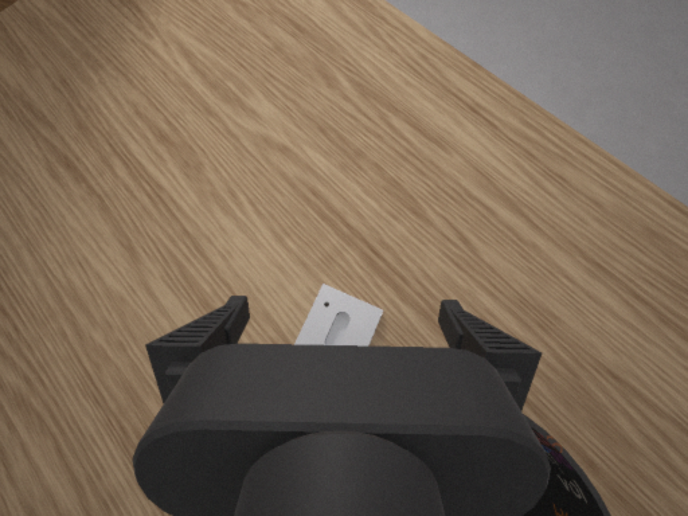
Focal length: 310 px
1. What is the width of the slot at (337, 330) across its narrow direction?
1.9 cm
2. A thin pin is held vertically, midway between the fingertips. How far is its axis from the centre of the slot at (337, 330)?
2.6 cm
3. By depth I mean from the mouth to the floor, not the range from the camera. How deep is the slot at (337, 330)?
1.1 cm
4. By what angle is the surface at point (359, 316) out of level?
0°
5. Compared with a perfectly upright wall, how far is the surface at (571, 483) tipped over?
4°
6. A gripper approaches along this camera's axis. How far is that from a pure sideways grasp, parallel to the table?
74°
